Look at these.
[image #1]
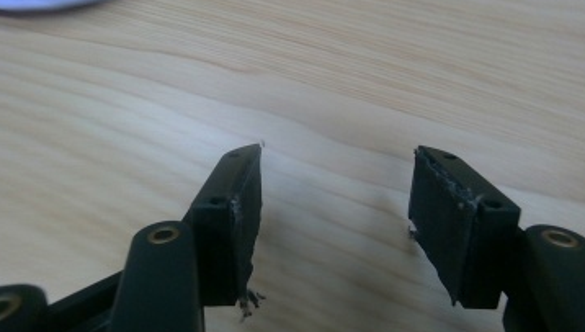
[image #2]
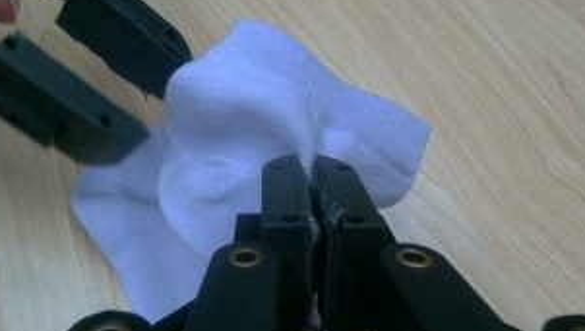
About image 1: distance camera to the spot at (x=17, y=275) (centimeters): 11.0
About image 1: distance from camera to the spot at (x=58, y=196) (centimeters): 12.0
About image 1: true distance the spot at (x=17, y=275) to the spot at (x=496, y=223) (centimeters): 13.2
